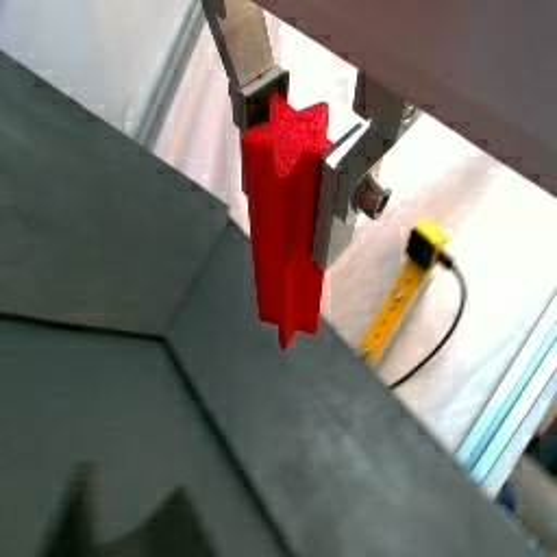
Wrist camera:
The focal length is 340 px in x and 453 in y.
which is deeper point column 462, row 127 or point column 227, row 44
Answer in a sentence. Point column 227, row 44 is deeper.
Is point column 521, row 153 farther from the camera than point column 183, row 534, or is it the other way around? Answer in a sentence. Point column 183, row 534 lies farther out.
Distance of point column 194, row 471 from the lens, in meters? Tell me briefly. Estimated at 0.361 meters.
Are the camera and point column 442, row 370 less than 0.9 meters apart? Yes
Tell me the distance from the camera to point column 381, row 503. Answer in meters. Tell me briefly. About 0.376 meters.
